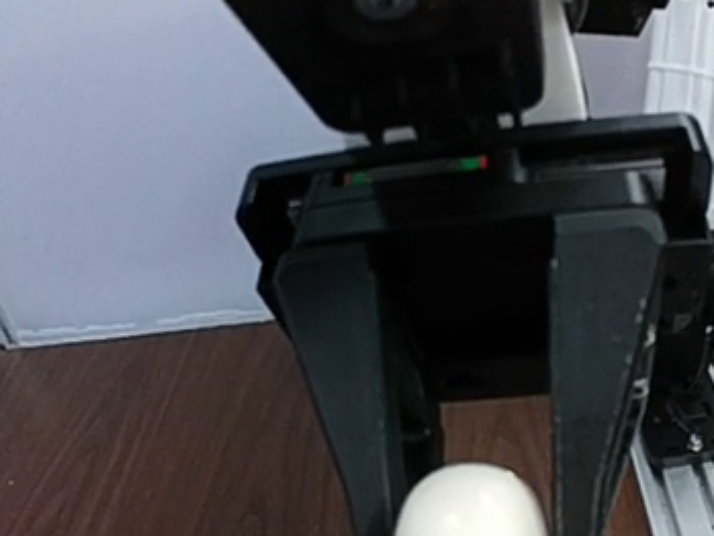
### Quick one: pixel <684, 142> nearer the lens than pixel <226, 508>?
Yes.

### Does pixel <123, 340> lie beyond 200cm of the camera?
No.

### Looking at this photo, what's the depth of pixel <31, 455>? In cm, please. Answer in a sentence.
Pixel <31, 455> is at a depth of 59.8cm.

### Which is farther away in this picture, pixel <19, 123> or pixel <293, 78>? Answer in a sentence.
Comparing pixel <293, 78> and pixel <19, 123>, the more distant object is pixel <19, 123>.

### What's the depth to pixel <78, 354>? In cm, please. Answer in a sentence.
From the viewpoint of this photo, pixel <78, 354> is 73.6cm away.

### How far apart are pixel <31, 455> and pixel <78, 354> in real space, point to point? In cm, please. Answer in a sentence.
The distance separating pixel <31, 455> and pixel <78, 354> is roughly 15.9cm.

